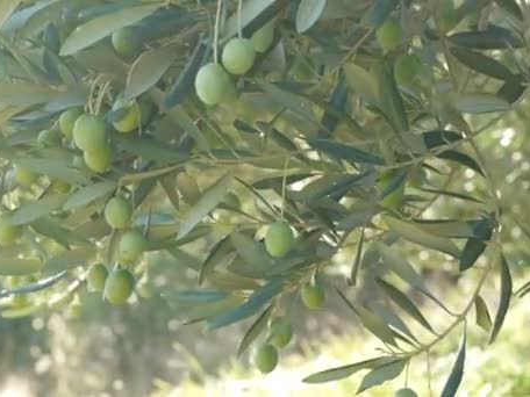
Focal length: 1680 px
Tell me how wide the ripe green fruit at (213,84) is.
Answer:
Somewhere near 0.8 inches.
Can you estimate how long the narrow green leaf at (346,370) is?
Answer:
Best guess, 2.4 inches.
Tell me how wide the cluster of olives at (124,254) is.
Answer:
Looks like 1.1 inches.
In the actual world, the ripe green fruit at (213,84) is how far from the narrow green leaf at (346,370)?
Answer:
Estimated: 11.8 inches.
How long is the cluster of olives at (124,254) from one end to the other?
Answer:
Roughly 2.3 inches.
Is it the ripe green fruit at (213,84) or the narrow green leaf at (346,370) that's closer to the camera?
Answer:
The nearer one is the ripe green fruit.
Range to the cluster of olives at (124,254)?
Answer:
Roughly 36.6 inches from the viewpoint.
